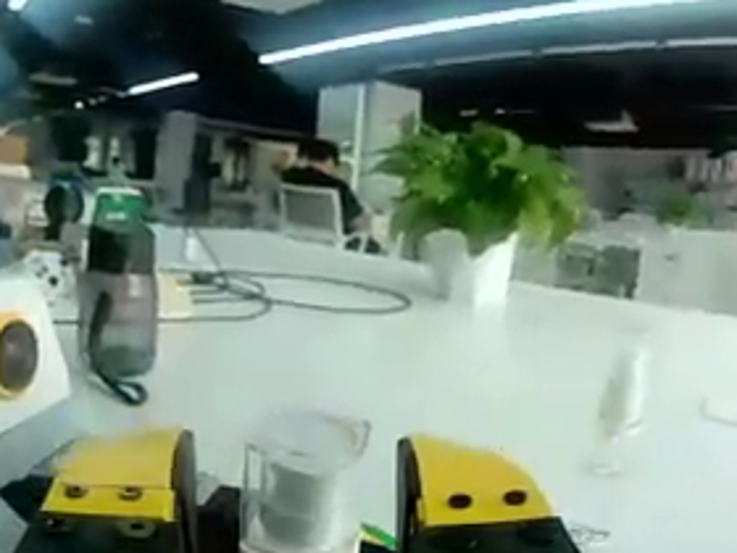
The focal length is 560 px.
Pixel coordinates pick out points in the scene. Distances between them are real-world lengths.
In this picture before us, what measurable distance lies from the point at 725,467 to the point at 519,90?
17.077ft

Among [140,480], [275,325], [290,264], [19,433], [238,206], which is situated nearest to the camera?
[140,480]

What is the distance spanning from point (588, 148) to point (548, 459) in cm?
524.5

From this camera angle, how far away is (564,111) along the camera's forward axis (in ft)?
16.36

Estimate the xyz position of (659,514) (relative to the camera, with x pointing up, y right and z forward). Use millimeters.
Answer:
(-158, 184, 299)

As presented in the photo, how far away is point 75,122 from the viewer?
5.22m

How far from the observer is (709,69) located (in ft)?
14.04

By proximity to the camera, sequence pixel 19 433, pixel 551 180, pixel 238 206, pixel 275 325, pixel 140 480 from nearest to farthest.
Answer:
pixel 140 480, pixel 19 433, pixel 275 325, pixel 551 180, pixel 238 206

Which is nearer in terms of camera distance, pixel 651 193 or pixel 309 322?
pixel 309 322

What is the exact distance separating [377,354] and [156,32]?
5.29 metres

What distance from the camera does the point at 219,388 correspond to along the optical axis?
47.8cm

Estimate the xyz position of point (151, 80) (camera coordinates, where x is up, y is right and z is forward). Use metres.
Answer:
(1.972, -2.228, 5.171)

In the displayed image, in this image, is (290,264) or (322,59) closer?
(290,264)

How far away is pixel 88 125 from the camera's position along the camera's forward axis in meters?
5.25

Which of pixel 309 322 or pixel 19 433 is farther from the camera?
pixel 309 322

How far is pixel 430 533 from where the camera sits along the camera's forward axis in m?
0.08

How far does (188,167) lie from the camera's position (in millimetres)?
5435

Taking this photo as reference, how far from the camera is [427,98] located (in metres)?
5.47

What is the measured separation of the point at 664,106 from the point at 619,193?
3.076 ft

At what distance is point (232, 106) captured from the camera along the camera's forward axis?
5.44 metres

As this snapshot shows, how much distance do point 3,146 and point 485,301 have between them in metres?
1.03

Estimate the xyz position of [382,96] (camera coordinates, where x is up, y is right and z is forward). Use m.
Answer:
(1.819, 0.164, 5.470)

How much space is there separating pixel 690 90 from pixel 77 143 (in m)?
6.24
